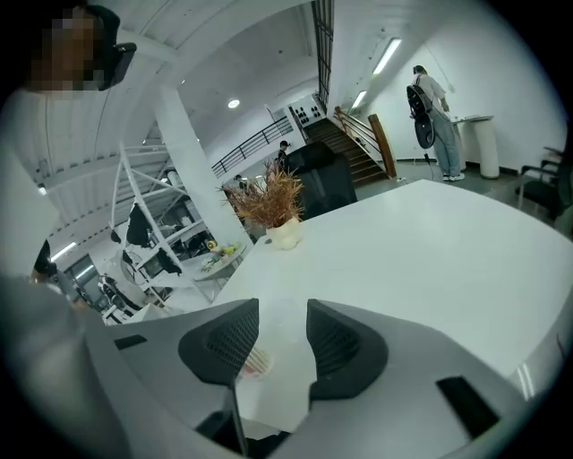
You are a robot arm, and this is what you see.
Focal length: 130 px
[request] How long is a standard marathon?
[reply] About 42.2 kilometres.
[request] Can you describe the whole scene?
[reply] A gripper with dark jaws reaches over a white table that holds a pale vase of dried, reddish-brown plants. Behind it are a black chair, a staircase with railings, and white shelving on the left. A few people are around the bright room, including one standing on the right with something black on their back.
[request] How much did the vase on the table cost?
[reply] I can't tell its price from the photo.
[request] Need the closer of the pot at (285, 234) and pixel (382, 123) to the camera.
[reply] The pot at (285, 234).
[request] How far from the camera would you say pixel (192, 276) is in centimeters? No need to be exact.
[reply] About 99 cm.
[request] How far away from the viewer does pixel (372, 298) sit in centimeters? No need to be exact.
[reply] About 18 cm.
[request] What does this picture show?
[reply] It shows a fisheye view over a white table in a large indoor space, with gripper jaws in the foreground and a staircase and people in the background.
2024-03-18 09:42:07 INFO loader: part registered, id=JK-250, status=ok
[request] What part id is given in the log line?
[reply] The part id is JK-250.
